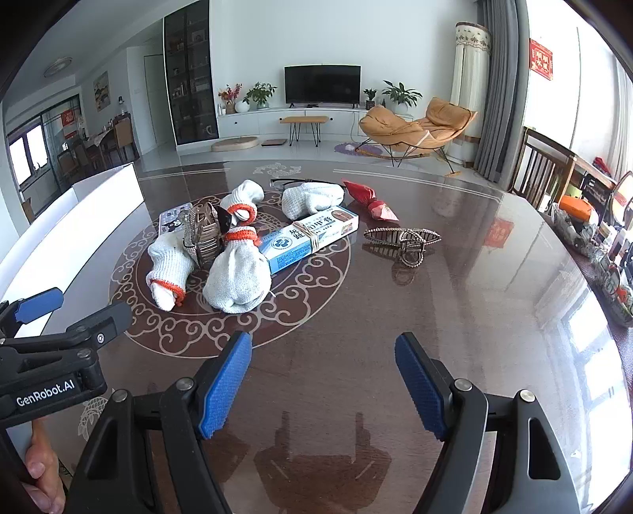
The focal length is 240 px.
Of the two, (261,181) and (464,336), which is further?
(261,181)

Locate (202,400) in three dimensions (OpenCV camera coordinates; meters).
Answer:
(-0.034, 0.042, 0.062)

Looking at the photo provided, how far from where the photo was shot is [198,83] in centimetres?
214.5

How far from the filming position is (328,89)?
2.163m

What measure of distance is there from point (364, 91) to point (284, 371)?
2.757m

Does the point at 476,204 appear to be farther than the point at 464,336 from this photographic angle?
Yes

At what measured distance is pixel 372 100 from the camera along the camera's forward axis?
7.009 ft

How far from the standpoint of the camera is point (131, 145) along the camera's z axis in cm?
265.9

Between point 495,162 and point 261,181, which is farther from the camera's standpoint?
point 495,162

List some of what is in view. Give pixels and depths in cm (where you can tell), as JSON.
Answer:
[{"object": "blue-white toothpaste box", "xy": [313, 237], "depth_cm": 29.7}, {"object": "glossy brown table", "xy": [435, 316], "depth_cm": 23.5}, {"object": "red packet", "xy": [368, 200], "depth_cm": 37.9}, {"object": "rhinestone hair clip", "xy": [202, 237], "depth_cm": 25.6}, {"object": "white container", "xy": [79, 222]}]

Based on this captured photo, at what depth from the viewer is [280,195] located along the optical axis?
1.412 feet

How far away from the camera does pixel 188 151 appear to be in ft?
8.456

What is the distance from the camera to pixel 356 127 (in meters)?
2.260

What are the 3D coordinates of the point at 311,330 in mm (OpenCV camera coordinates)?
(-3, 63, 230)

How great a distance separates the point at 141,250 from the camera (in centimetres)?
33.3

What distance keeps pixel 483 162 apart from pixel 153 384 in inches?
104.86

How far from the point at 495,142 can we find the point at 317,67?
192.4 centimetres

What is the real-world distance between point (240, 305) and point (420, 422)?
0.650 ft
